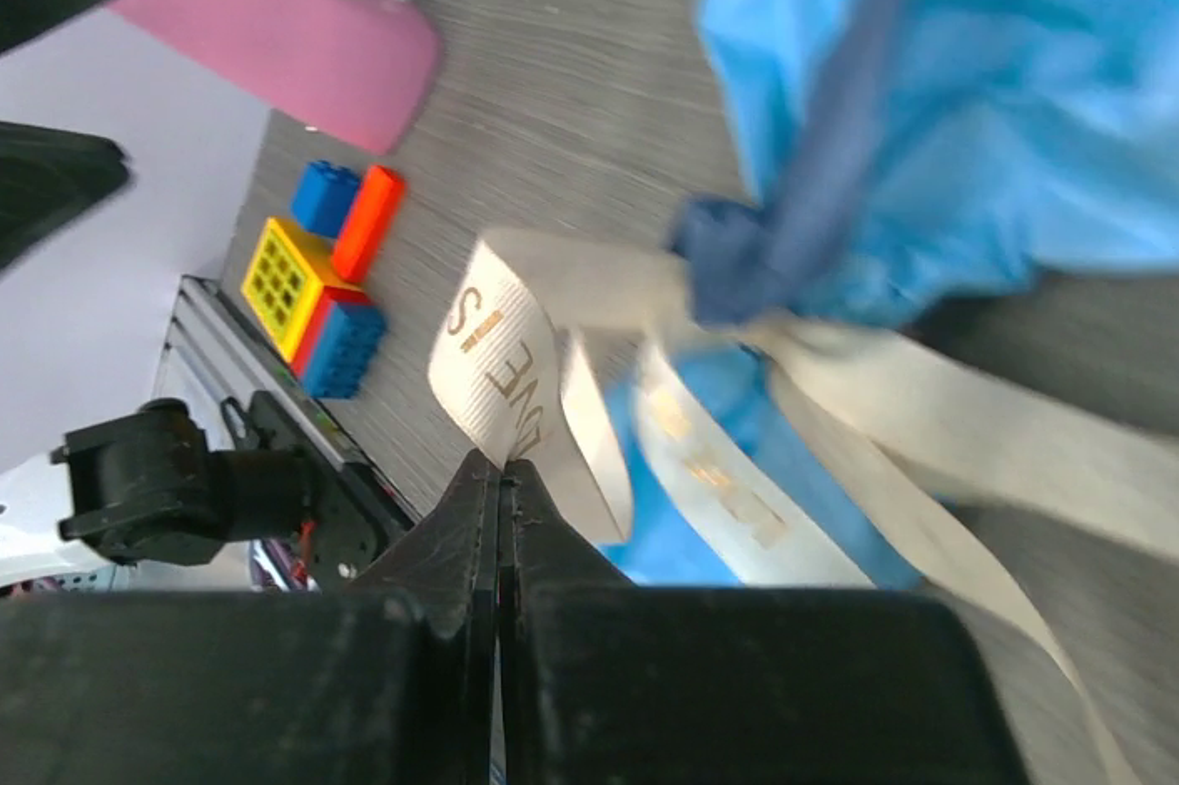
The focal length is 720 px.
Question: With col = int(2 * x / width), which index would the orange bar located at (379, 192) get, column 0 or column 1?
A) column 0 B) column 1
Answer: A

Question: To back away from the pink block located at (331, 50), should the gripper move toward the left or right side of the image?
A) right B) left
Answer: A

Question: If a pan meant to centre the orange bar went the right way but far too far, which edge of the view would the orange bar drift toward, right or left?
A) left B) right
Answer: B

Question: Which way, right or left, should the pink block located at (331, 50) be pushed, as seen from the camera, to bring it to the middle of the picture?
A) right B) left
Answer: A

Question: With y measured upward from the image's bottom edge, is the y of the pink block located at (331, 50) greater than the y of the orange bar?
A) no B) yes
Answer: B

